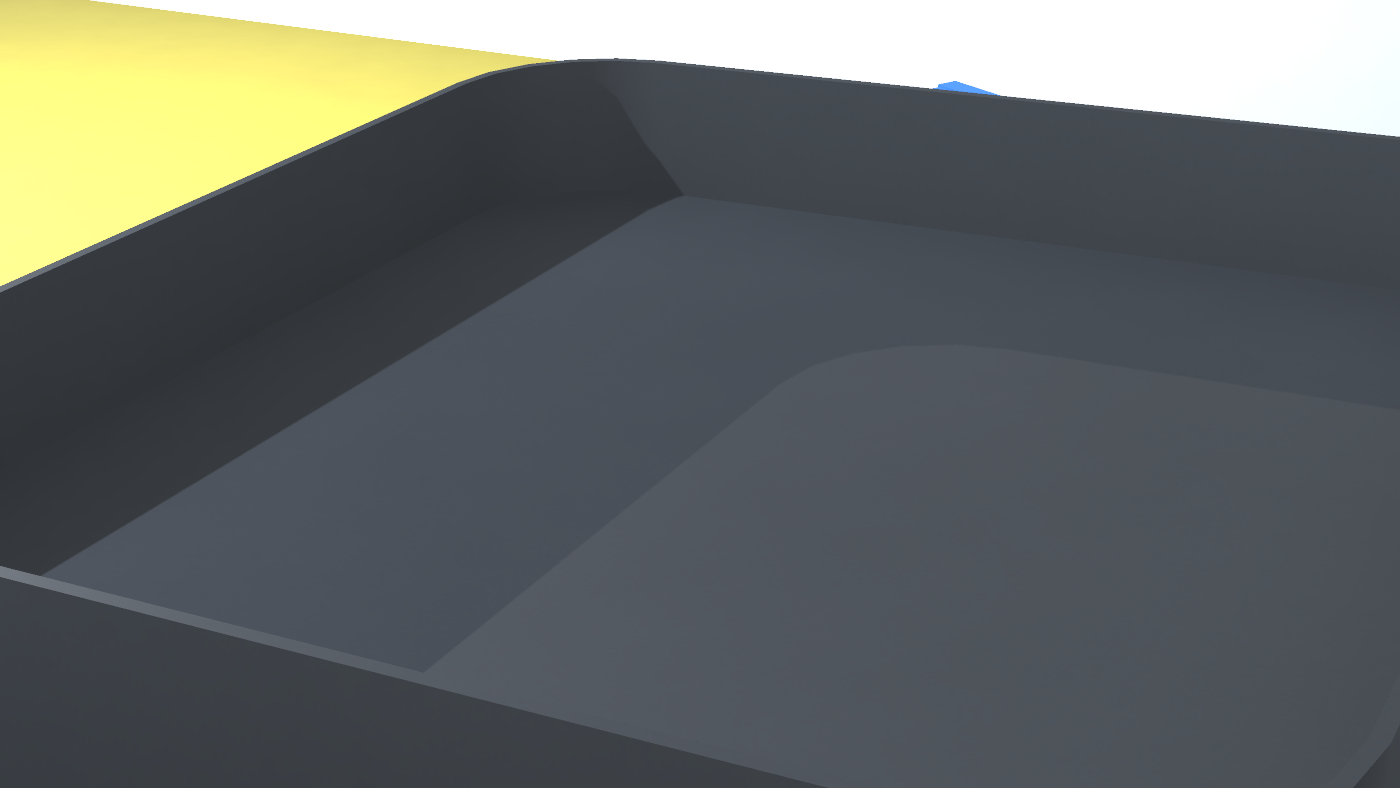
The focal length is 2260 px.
Query: From pixel (1105, 78), how far is pixel (456, 579) in inches?
Result: 92.1 inches
Query: Work out how far pixel (456, 579) is from the camera's viewpoint. Report lengths in inches.
Result: 12.2 inches
Query: whether pixel (963, 58) is farther from the viewer than pixel (436, 365)
(Y/N)
Result: Y
Query: How far from pixel (991, 751) is pixel (436, 365) in inches?
Result: 5.9 inches
Query: Let me know how far beyond pixel (170, 778) pixel (945, 317) sits along the viewing direction. Report lengths in inches.
Result: 5.6 inches
Query: Pick the farther one: pixel (1105, 78) or pixel (991, 751).
Result: Pixel (1105, 78)
